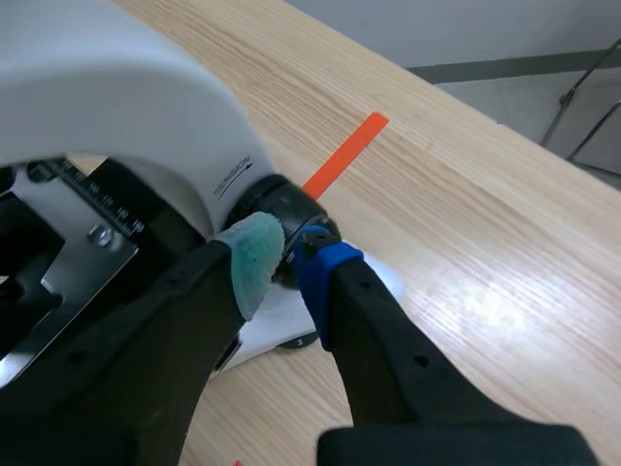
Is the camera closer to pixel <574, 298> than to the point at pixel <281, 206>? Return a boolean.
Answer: False
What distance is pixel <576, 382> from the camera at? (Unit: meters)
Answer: 0.299
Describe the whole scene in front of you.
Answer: Your black gripper, with one teal fingertip and one blue fingertip, is at a black knob-like part on a white device. The device sits on a light wood-grain tabletop with an orange-red strip on it. Pale floor and thin metal legs show in the top right corner.
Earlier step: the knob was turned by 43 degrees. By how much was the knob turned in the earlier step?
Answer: The knob was turned by 43 degrees.
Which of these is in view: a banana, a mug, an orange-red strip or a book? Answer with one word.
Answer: Strip
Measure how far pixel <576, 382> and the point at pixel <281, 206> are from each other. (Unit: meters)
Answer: 0.281
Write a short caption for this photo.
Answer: Gripper reaching for a black knob
